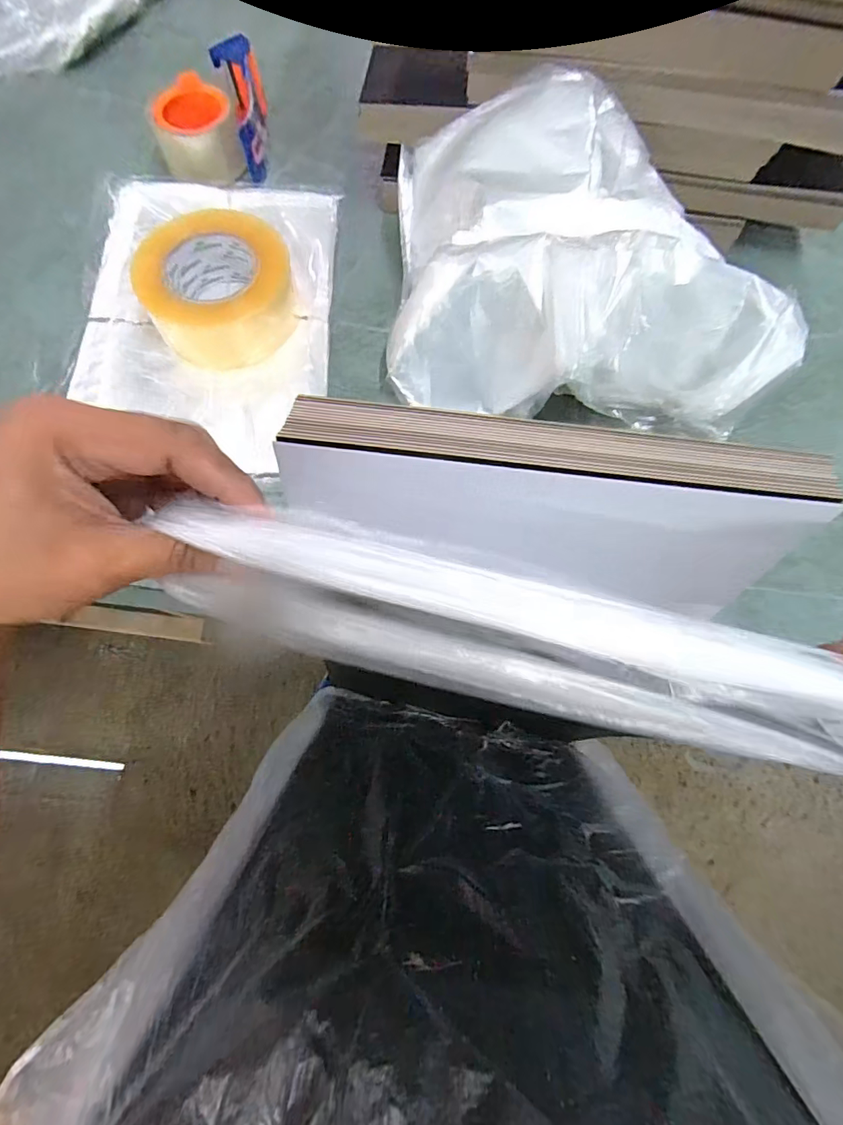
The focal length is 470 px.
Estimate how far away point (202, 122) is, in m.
0.479
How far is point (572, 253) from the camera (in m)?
0.336
